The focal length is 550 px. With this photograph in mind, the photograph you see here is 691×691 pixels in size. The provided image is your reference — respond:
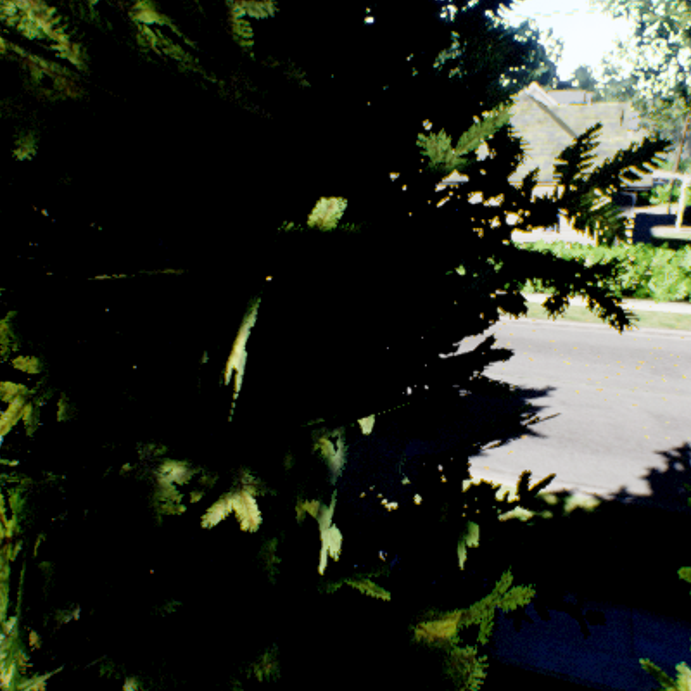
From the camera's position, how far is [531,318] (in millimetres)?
15912

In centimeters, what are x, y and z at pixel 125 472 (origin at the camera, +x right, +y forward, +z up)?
(-83, 226, -50)

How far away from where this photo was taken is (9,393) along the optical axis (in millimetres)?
1780

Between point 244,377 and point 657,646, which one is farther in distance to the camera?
point 657,646

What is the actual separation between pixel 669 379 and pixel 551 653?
911cm

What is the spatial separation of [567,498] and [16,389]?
285 inches

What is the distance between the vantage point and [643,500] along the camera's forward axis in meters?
7.38

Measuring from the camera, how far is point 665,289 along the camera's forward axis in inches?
658

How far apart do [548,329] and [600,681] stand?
12284mm

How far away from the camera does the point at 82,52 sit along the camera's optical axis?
1468mm

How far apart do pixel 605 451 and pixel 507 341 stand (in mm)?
6008

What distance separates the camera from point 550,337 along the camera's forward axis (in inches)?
571

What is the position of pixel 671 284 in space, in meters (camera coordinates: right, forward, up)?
(10.42, 16.41, 1.95)

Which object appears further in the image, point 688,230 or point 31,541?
point 688,230

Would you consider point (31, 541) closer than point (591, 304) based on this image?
Yes

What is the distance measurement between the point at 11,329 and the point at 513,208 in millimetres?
1698

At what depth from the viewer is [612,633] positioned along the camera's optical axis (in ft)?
17.1

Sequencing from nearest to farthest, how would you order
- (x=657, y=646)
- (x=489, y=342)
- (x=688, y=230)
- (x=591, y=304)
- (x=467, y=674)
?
1. (x=467, y=674)
2. (x=591, y=304)
3. (x=489, y=342)
4. (x=657, y=646)
5. (x=688, y=230)

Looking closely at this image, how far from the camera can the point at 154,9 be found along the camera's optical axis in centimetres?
135

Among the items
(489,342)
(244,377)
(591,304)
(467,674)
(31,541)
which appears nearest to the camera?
(31,541)

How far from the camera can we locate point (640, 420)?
9615 mm

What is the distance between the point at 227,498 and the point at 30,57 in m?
1.43

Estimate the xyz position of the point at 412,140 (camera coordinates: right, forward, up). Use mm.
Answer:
(245, 1934, 707)
